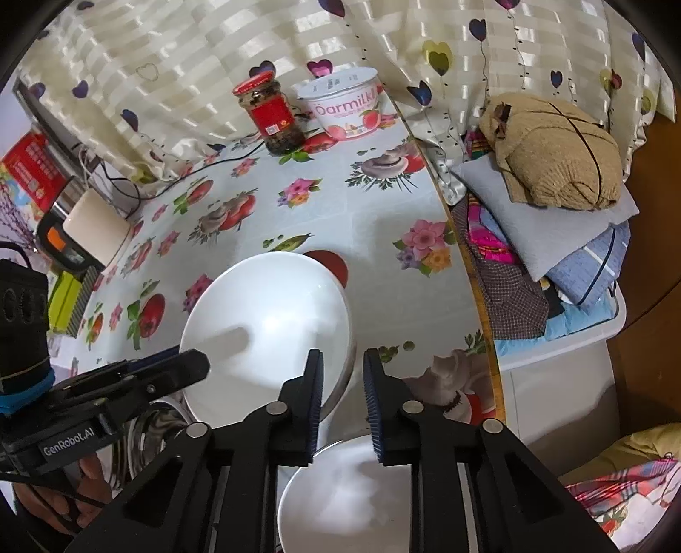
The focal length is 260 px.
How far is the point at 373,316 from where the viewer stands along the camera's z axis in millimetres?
192

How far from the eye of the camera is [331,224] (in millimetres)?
253

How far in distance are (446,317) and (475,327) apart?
0.023 m

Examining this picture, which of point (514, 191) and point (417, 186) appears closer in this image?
point (417, 186)

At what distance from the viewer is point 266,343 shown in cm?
17.0

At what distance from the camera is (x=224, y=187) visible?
38.5cm

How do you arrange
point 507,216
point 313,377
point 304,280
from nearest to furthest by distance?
point 313,377
point 304,280
point 507,216

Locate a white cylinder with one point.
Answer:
[96,228]

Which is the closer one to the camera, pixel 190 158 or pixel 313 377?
pixel 313 377

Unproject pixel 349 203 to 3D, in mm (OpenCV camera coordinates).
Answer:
(10, -88, 259)

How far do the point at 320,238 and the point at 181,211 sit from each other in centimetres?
33.1

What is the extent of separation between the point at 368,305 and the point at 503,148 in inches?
14.51

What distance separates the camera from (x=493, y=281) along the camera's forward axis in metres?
0.426

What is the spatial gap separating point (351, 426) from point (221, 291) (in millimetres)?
125

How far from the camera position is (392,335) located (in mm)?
180

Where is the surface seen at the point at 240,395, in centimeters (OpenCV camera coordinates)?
(-6.3, 6.8, 15.0)

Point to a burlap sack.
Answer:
(553, 149)

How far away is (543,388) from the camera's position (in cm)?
61.2

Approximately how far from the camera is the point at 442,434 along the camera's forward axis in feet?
0.206
